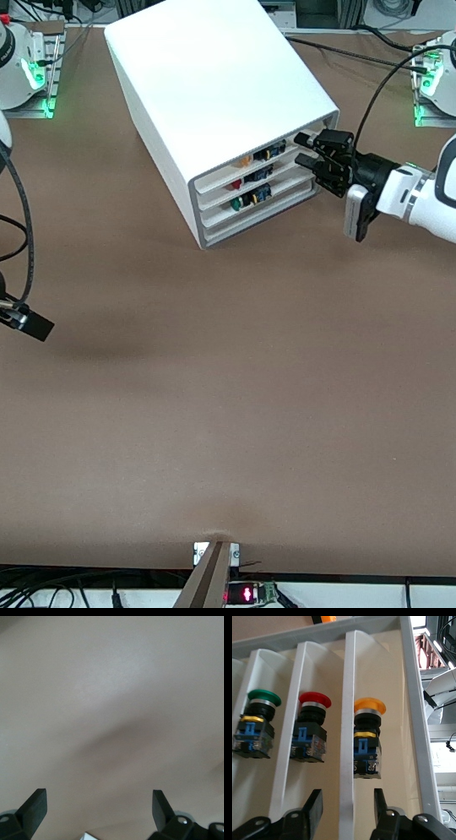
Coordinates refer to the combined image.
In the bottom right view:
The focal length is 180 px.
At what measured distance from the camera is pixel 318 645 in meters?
0.239

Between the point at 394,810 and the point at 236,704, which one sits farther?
the point at 236,704

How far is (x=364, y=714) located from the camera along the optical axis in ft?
0.588

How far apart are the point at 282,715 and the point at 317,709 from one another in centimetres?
5.9

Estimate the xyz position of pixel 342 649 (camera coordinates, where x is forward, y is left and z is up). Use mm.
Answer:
(243, 2, 104)

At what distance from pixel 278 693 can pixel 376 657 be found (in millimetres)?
144

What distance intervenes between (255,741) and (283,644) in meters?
0.134

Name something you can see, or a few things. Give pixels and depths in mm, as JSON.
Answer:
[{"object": "topmost drawer", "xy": [384, 708], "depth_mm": 190}, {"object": "yellow-capped push-button", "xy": [367, 737], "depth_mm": 168}]

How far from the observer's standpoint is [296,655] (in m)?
0.226

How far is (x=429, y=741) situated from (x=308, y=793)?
14.0 cm

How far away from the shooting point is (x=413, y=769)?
0.141 m

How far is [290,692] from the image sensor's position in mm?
207

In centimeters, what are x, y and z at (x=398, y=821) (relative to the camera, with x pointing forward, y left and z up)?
(10.3, -3.2, -5.6)

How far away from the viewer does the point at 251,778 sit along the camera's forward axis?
0.216m

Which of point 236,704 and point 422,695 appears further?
point 236,704

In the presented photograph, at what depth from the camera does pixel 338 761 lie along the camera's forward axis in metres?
0.220

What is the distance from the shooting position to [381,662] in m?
0.233

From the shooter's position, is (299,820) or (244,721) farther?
(244,721)
